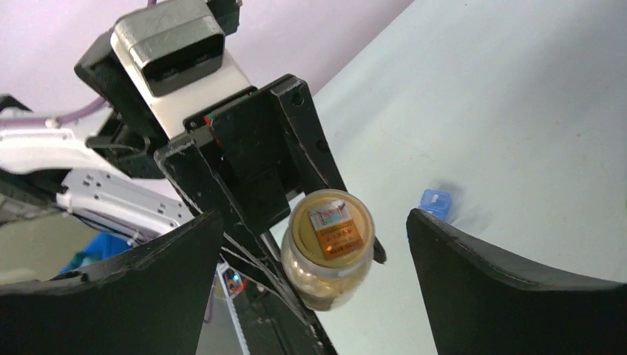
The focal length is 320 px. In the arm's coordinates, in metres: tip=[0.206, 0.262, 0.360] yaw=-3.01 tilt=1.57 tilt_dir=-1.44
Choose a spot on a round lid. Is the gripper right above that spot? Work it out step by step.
Round lid: pixel (332, 225)
Going straight down, the gripper lands at: (314, 215)
Gap right in the image ~ 0.007 m
Gap up in the image ~ -0.005 m
Image right, in the arm's axes = (cos(yaw), sin(yaw)) = (cos(-3.01), sin(-3.01)) = (-0.991, -0.131)
Image up, in the arm's axes = (-sin(yaw), cos(yaw)) = (0.131, -0.991)
Move = gap right * image right + gap up * image up = 0.007 * (-0.991, -0.131) + (-0.005) * (0.131, -0.991) = (-0.008, 0.004) m
Goal = tip + move = (0.206, 0.262) + (-0.008, 0.004) = (0.198, 0.266) m
Length of the move = sqrt((-0.008)**2 + 0.004**2) = 0.009 m
Lined up (within 0.02 m)? 0.009 < 0.02, so yes
